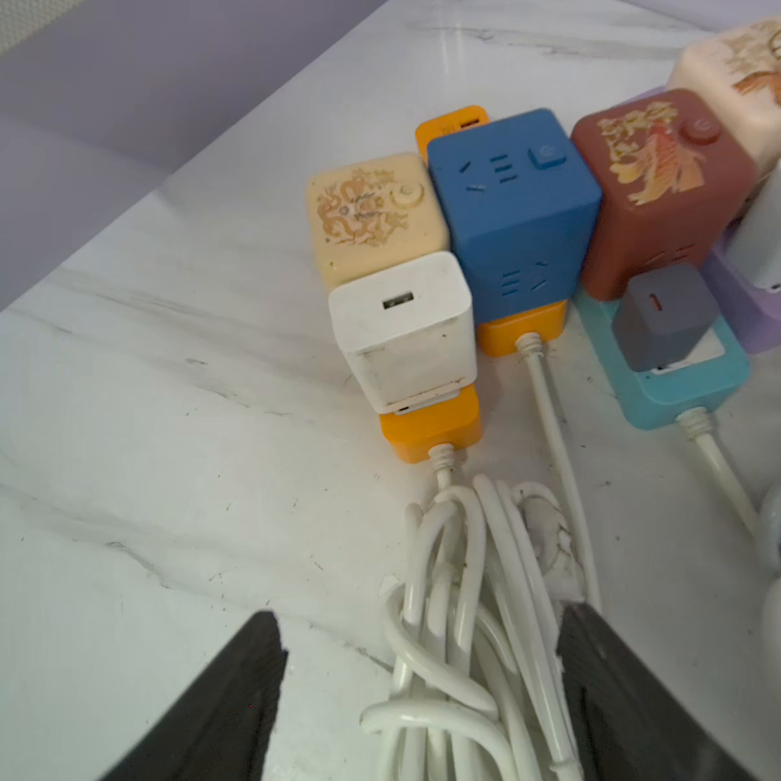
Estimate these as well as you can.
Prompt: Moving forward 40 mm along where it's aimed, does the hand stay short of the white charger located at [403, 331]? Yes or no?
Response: yes

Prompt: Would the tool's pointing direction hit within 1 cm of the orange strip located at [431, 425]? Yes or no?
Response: no

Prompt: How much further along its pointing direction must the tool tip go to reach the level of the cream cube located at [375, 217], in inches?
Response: 5.1 in

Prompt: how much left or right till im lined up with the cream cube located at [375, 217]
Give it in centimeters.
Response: 2.0 cm to the left

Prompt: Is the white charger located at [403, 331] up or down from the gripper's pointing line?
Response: up

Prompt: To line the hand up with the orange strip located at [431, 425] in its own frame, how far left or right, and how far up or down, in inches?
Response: 0.2 in to the right / 0.8 in down

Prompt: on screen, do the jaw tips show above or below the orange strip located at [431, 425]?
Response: below

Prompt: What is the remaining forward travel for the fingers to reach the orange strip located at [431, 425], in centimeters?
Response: 11.5 cm

